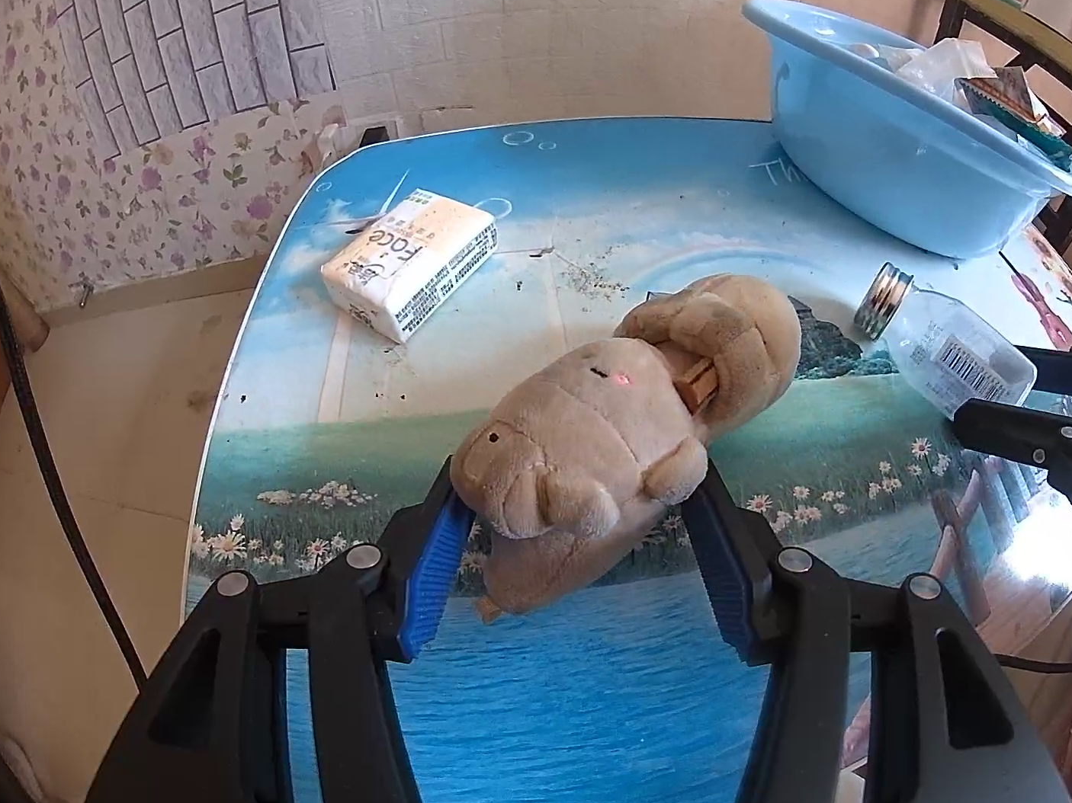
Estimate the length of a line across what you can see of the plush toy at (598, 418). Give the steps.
Real size: about 4.1 cm
Edges: (549, 366), (677, 503)
Apparent size = sqrt((677 - 549)^2 + (503 - 366)^2) = 187 px
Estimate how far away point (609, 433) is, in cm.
9.2
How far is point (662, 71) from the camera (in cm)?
68.6
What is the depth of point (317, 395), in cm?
15.7
